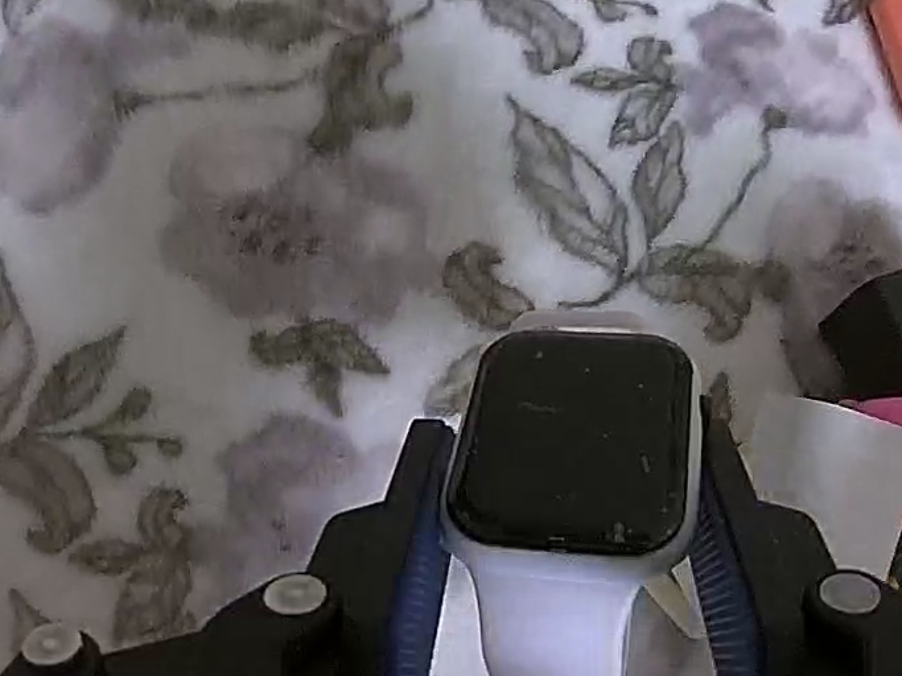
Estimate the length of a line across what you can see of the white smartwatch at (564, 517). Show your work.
Physical size ≈ 3.1 cm
Endpoints: (446, 488), (687, 549)
Size in pixels = sqrt((687 - 446)^2 + (549 - 488)^2) = 249 px
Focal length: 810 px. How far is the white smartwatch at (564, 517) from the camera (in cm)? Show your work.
Distance from the camera = focal length * physical size / size in pixels = 810 * 3.1 / 249 = 10.1 cm
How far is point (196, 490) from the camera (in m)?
0.18
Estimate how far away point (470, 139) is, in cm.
23.1
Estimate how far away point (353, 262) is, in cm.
21.1
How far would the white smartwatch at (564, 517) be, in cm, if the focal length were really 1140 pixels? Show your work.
Distance from the camera = focal length * physical size / size in pixels = 1140 * 3.1 / 249 = 14.2 cm
